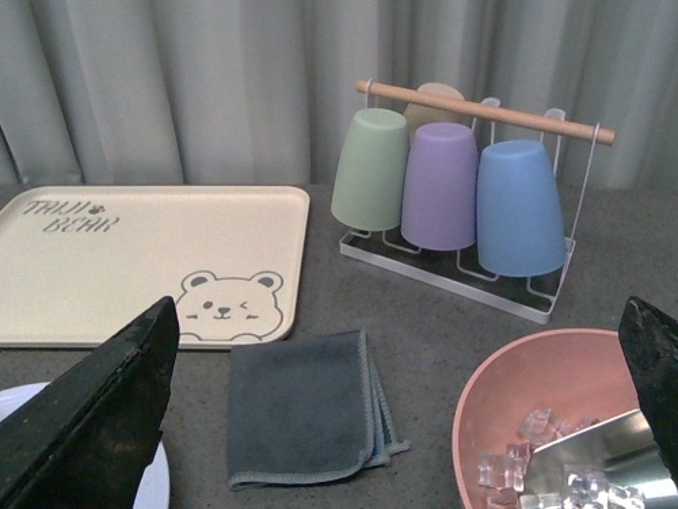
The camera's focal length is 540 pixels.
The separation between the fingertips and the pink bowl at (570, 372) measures 13.2 inches.
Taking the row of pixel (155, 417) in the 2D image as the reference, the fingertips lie above it.
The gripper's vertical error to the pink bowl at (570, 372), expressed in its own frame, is 9.1 inches down.
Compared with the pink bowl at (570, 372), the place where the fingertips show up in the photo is higher.
